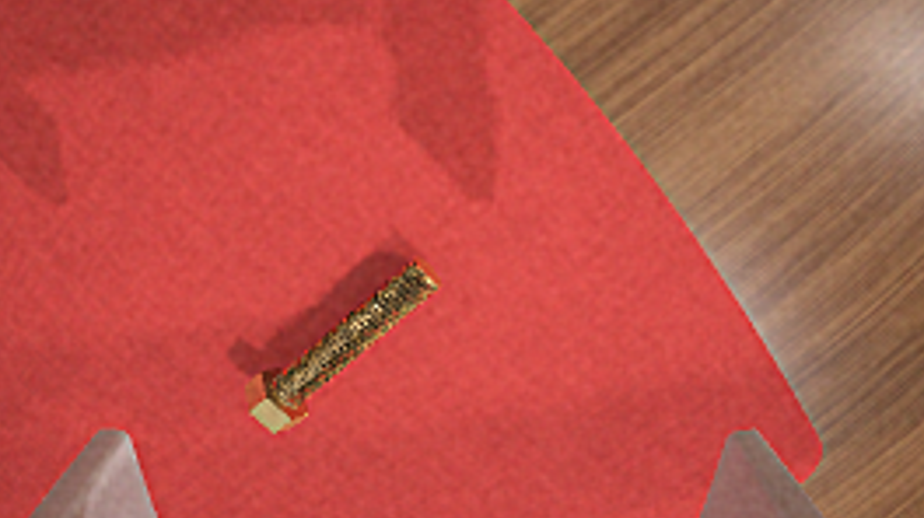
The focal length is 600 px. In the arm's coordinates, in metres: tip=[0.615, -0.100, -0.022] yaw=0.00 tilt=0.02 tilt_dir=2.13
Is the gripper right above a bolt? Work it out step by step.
Bolt: at (337, 348)
Going straight down, the gripper lands at: (431, 318)
Error right in the picture ≈ -0.023 m
Error up in the picture ≈ -0.003 m
Picture right, in the arm's axes = (cos(yaw), sin(yaw)) = (cos(0.00), sin(0.00)) = (1.000, 0.000)
Picture up, in the arm's axes = (-sin(yaw), cos(yaw)) = (0.000, 1.000)
Move = error right · picture right + error up · picture up = -0.023 · (1.000, 0.000) + (-0.003) · (0.000, 1.000) = (-0.023, -0.003) m
Goal = tip + move = (0.615, -0.100) + (-0.023, -0.003) = (0.592, -0.103) m
Length of the move = √((-0.023)² + (-0.003)²) = 0.023 m
Lined up (within 0.02 m)? 0.023 ≥ 0.02, so no
